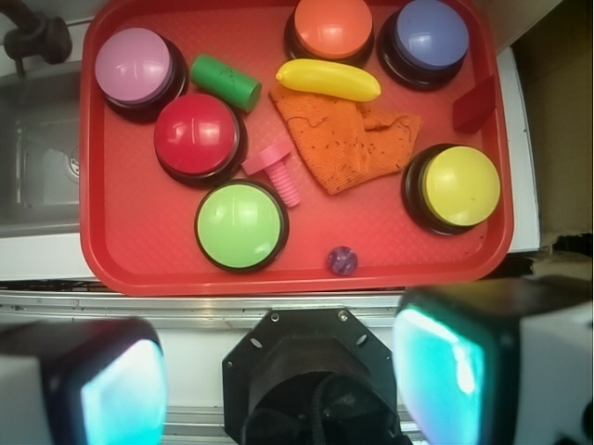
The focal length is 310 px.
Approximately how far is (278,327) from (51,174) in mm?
266

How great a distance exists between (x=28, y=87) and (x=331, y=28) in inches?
12.26

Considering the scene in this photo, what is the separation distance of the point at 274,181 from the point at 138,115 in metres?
0.143

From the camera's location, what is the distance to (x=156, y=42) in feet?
0.840

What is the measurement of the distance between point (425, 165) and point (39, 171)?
1.211 ft

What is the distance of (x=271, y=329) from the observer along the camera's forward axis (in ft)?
0.860

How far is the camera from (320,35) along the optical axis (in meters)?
0.257

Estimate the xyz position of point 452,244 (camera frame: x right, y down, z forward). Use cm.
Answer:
(16.2, 1.6, 28.6)

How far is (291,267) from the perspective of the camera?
0.930 ft

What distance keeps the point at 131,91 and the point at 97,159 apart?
0.073 m

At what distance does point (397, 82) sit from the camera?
0.286 metres

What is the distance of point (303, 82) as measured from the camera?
25.9 centimetres

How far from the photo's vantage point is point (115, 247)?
283 mm

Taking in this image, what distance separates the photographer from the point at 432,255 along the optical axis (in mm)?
285

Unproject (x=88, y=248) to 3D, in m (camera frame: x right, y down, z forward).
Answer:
(-0.175, 0.020, 0.269)

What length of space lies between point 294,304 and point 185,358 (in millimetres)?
115

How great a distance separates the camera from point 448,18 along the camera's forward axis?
0.261m

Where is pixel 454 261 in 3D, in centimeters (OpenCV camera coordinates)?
(16.3, 3.3, 28.5)
